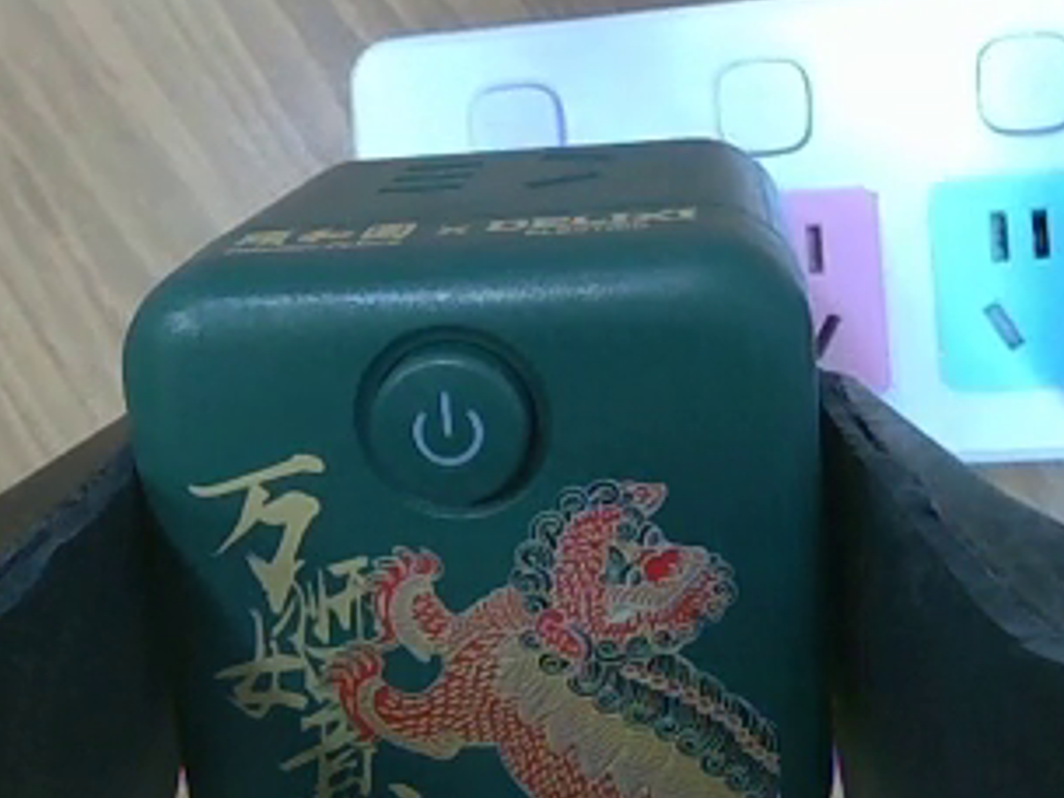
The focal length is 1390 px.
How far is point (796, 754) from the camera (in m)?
0.11
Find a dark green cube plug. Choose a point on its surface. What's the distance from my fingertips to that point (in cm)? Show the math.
Where the fingertips would meet: at (515, 406), depth ≈ 14.9 cm
Dark green cube plug: at (474, 418), depth ≈ 10.7 cm
Forward = object depth - fingertip depth = 10.7 - 14.9 = -4.2 cm
Right of the fingertips ≈ -0.2 cm
Down from the fingertips ≈ -0.4 cm
Straight-line distance = √(forward² + right² + down²) = √((-4.2)² + (-0.2)² + (-0.4)²) = 4.2 cm
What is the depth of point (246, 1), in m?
0.28
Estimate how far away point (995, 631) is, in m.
0.08
